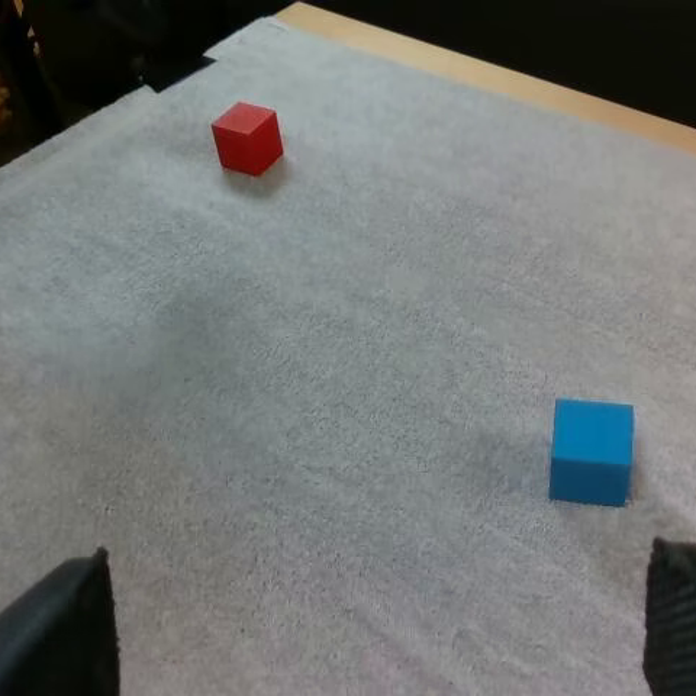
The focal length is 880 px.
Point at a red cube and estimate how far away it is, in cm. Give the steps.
Pixel: (247, 137)
Endpoints: (240, 101), (255, 175)
Size in the image = sqrt((255 - 240)**2 + (175 - 101)**2) = 76 px
Physical size ~ 6.3 cm
Depth = focal length * physical size / size in the image = 880 * 6.3 / 76 = 72.9 cm
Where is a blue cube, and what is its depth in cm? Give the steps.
Pixel: (590, 453)
Endpoints: (588, 504), (597, 400)
Size in the image = sqrt((597 - 588)**2 + (504 - 400)**2) = 104 px
Physical size ~ 5.6 cm
Depth = focal length * physical size / size in the image = 880 * 5.6 / 104 = 47.4 cm
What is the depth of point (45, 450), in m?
0.551
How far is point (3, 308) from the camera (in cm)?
64.9
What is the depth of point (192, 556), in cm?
48.6
